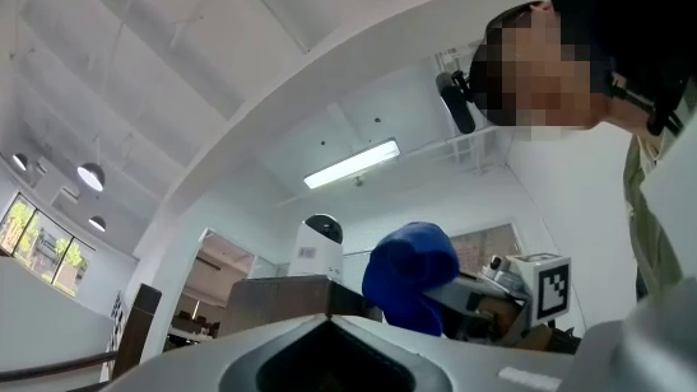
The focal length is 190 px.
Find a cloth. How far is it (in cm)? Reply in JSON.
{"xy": [417, 259], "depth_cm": 15.6}
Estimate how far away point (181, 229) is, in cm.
259.7
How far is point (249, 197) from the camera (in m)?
3.557
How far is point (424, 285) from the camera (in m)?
0.160
